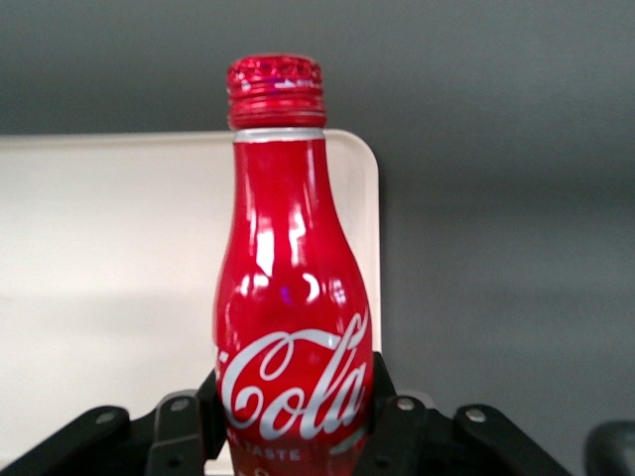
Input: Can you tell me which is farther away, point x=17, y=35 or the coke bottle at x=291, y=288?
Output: Farther: point x=17, y=35
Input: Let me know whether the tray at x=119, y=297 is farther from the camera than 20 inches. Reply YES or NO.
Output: NO
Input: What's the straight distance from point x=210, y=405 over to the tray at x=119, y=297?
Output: They're about 9.4 inches apart.
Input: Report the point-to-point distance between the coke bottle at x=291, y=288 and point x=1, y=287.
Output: Roughly 13.2 inches.
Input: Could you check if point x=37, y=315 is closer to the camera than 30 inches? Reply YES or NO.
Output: YES
